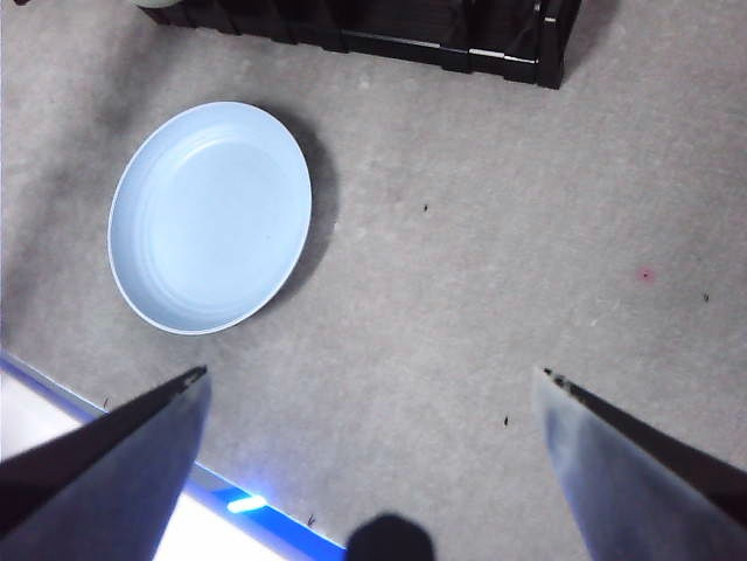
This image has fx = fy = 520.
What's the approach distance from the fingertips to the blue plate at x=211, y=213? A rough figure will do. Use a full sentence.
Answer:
Depth-wise, along the approach, the blue plate at x=211, y=213 lies in front of the fingers by 34 cm.
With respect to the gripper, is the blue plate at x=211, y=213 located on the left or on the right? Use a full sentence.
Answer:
Horizontally, the blue plate at x=211, y=213 is offset from the gripper to the left.
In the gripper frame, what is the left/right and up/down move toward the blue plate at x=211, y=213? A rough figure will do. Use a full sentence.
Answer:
The alignment correction needed for the blue plate at x=211, y=213 in the gripper frame is 15 cm to the left and 4 cm down.
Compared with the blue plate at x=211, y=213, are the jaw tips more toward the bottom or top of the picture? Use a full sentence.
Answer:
The jaw tips are nearer the bottom of the picture than the blue plate at x=211, y=213.
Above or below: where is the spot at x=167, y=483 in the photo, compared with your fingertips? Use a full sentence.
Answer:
In the photo, the spot at x=167, y=483 is below the fingertips.
